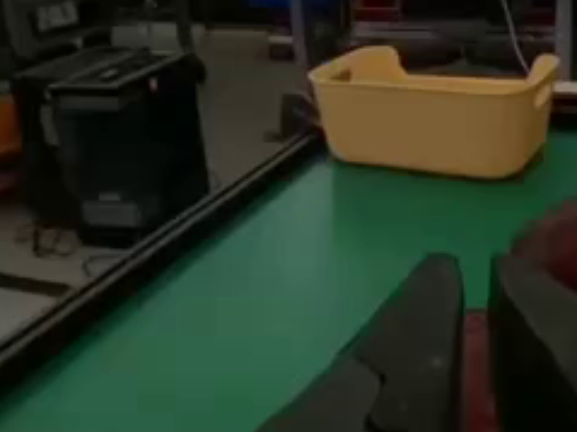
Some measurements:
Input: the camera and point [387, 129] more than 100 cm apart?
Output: No
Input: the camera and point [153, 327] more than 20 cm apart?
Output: Yes
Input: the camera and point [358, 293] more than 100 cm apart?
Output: No
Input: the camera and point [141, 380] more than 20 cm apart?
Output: Yes
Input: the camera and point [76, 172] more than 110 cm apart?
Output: Yes
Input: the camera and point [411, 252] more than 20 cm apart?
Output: Yes
